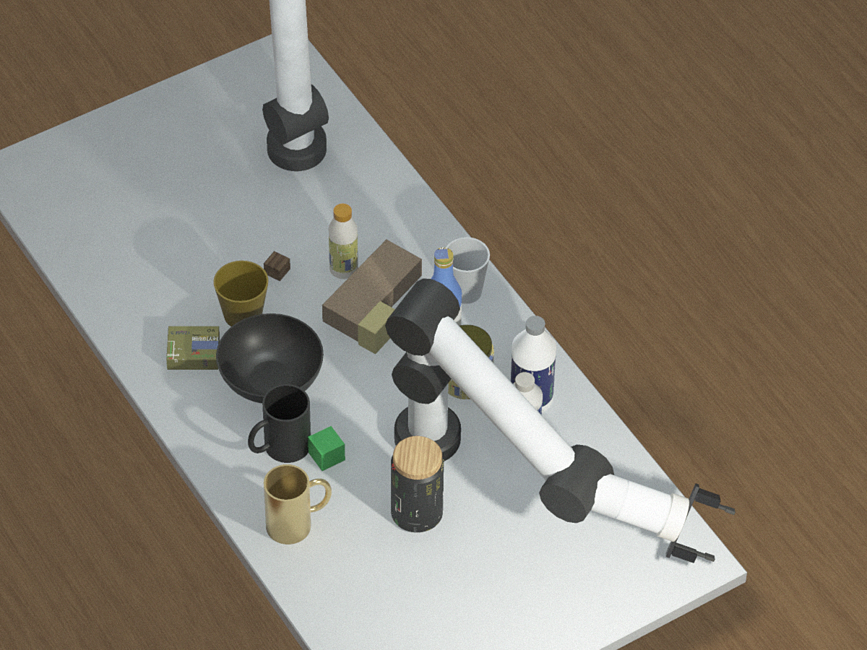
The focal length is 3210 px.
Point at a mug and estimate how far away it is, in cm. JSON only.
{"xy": [284, 424], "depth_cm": 499.8}
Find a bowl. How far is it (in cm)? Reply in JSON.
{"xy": [269, 354], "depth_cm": 520.7}
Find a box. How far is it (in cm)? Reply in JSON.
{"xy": [192, 347], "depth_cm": 518.8}
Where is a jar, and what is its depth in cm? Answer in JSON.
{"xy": [417, 484], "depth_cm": 488.7}
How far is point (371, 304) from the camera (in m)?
5.227
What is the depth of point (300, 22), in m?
5.242
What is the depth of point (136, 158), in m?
5.485
